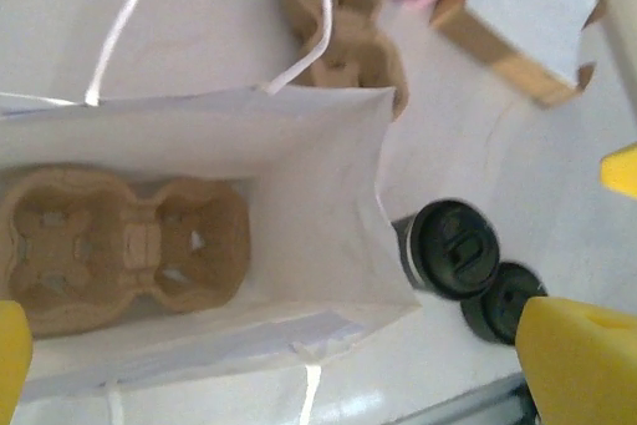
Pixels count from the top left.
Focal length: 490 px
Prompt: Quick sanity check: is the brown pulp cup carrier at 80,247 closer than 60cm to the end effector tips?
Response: Yep

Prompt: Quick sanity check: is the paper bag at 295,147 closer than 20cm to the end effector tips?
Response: Nope

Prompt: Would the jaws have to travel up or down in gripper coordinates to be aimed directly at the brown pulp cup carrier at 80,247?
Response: Down

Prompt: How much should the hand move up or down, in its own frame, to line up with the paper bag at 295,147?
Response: Down 8.2cm

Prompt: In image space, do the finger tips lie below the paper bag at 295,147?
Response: Yep

